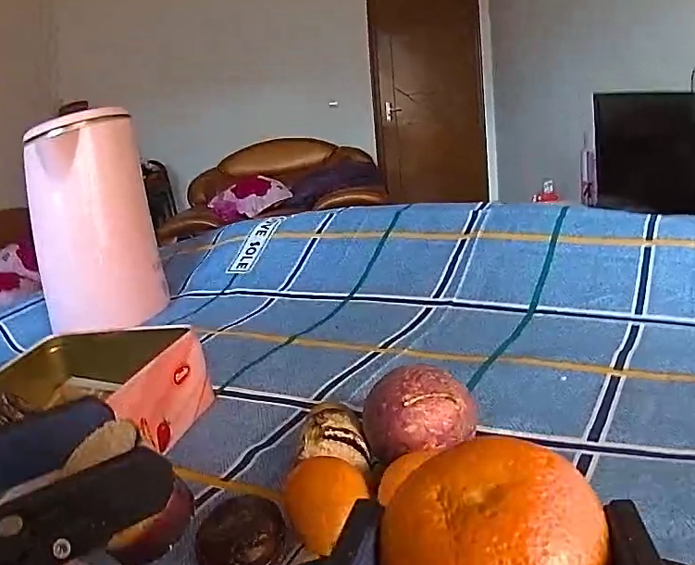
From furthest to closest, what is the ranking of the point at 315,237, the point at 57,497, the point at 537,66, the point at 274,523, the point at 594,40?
the point at 537,66 → the point at 594,40 → the point at 315,237 → the point at 274,523 → the point at 57,497

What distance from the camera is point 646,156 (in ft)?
5.50

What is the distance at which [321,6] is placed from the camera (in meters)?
4.12

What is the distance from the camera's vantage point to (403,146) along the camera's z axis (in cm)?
445.3

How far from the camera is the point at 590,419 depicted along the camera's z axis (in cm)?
25.7

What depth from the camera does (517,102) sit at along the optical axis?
3.67 metres

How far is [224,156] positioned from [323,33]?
1198 millimetres

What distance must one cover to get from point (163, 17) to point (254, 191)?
184.3cm

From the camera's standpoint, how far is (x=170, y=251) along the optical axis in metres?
0.70

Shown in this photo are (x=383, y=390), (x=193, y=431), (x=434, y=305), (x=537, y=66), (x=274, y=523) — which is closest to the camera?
(x=274, y=523)

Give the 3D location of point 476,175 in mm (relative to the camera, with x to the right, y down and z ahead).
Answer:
(1021, -889, 4538)

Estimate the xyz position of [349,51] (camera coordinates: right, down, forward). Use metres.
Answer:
(-0.065, -1.806, 4.223)

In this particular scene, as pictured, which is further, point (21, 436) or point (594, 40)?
point (594, 40)

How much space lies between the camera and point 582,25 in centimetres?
242.2

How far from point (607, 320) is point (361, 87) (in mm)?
4229

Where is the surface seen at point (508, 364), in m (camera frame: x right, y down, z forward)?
(0.096, 0.049, 0.329)

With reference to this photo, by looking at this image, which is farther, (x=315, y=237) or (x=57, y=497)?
(x=315, y=237)

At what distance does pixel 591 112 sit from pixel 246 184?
223.3cm

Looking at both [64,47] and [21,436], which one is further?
[64,47]

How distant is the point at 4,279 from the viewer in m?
2.51

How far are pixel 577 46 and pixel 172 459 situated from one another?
2.86m

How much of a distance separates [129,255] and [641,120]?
5.582 feet

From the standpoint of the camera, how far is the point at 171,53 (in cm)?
415.8
